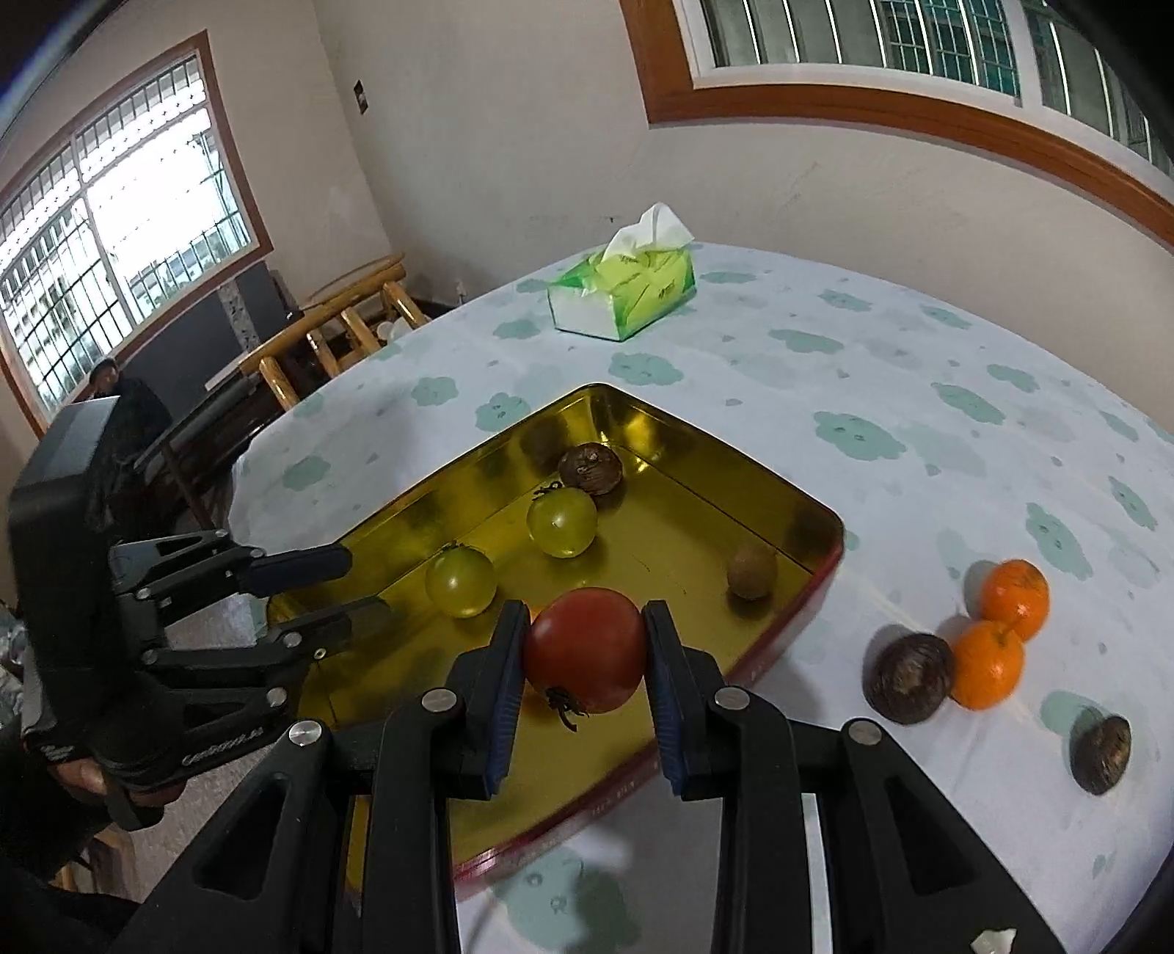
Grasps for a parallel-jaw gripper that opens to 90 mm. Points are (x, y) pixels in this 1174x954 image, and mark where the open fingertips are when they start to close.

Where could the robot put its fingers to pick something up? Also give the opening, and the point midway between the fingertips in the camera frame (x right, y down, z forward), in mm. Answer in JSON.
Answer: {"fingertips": [[517, 555], [619, 517]], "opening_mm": 58, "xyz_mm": [-9, 20, 240]}

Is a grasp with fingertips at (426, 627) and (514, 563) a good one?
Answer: Yes

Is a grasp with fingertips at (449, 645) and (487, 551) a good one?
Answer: Yes

